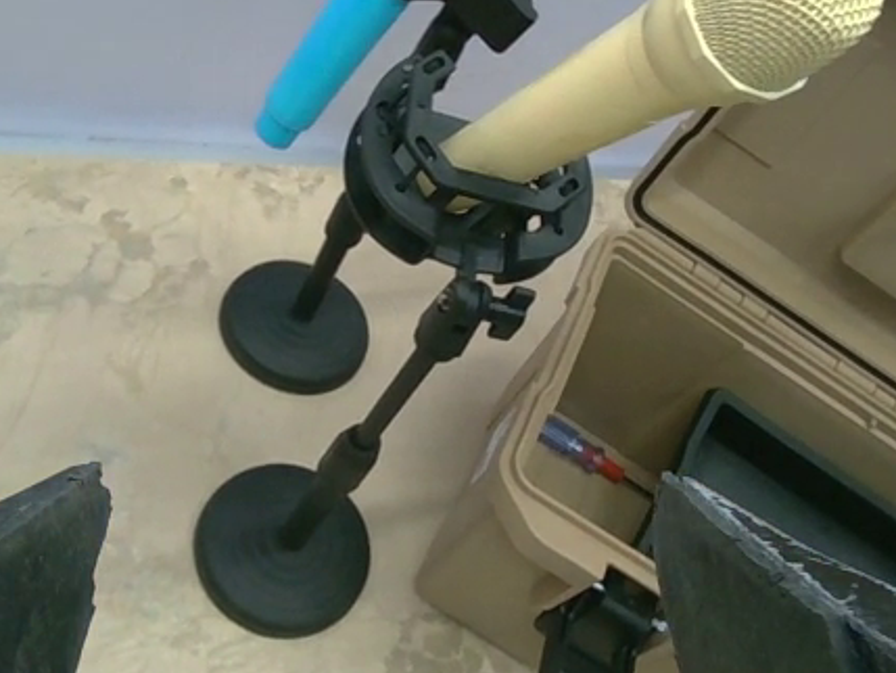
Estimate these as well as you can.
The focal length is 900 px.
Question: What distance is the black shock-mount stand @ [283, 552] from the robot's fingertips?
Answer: 41.7 cm

